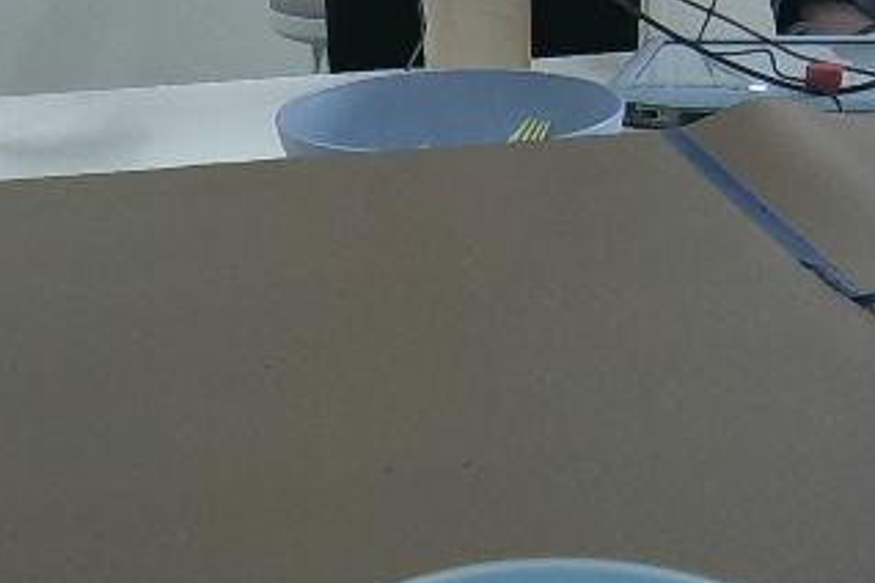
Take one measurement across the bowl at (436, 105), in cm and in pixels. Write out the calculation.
Actual size ≈ 19.7 cm
Opposite edges: (276, 119), (613, 96)
Size in pixels = sqrt((613 - 276)^2 + (119 - 96)^2) = 338 px
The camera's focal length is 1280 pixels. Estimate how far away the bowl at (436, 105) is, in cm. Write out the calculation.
Depth = focal length * actual size / size in pixels = 1280 * 19.7 / 338 = 74.6 cm
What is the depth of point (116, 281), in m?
0.483
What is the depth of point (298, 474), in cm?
34.8
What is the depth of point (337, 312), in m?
0.450
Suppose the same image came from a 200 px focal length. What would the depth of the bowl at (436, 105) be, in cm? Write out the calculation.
Depth = focal length * actual size / size in pixels = 200 * 19.7 / 338 = 11.7 cm
